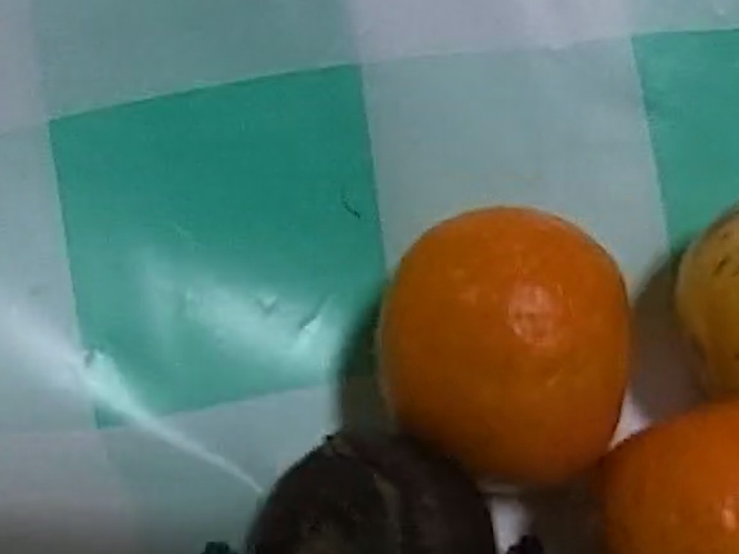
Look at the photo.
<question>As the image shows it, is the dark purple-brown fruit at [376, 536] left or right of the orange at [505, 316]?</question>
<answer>Left</answer>
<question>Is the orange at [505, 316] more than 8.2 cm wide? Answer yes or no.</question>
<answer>No</answer>
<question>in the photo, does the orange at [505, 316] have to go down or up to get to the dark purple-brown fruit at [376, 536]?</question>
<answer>Down</answer>
